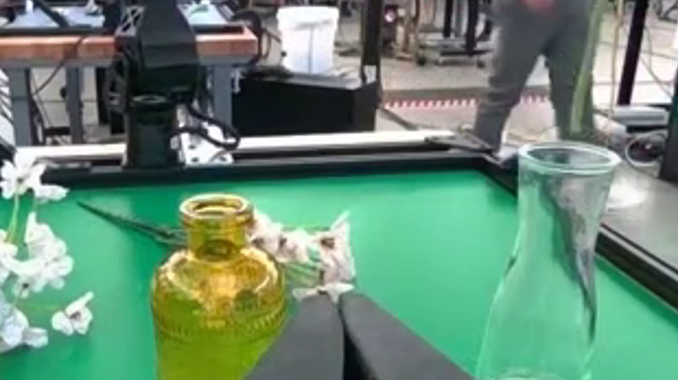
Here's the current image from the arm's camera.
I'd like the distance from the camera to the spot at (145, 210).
It's roughly 69cm from the lens.

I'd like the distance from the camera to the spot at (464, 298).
It's roughly 54cm from the lens.

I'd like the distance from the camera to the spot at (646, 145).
It's roughly 403cm from the lens.

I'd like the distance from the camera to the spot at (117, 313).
It's roughly 49cm from the lens.

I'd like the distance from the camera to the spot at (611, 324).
It's roughly 51cm from the lens.

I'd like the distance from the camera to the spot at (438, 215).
It's roughly 71cm from the lens.

